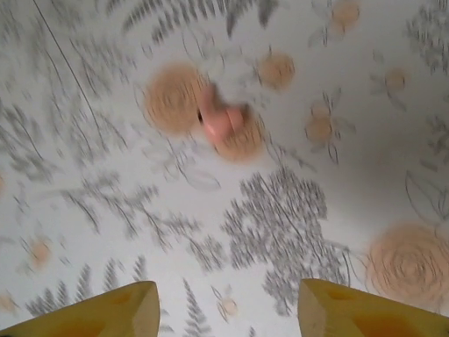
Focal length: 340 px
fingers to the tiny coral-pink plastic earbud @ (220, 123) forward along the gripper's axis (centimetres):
10.1
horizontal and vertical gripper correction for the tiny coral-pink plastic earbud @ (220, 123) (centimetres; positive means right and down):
[-0.2, -1.6]
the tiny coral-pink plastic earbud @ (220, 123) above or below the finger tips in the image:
above
